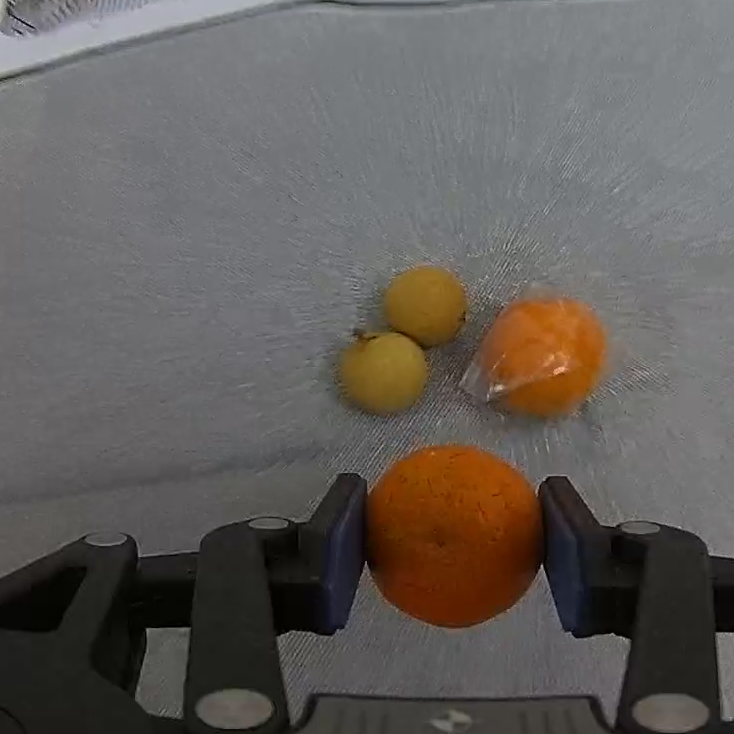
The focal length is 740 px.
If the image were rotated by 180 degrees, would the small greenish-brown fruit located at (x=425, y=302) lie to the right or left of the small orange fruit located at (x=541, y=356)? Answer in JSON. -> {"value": "right"}
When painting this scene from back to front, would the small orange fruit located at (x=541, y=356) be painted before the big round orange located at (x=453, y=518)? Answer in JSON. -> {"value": "yes"}
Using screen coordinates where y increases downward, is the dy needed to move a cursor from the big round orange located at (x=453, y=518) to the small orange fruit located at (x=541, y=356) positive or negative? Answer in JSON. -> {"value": "negative"}
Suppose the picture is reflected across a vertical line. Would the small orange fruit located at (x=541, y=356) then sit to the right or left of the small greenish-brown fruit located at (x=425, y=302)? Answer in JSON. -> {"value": "left"}
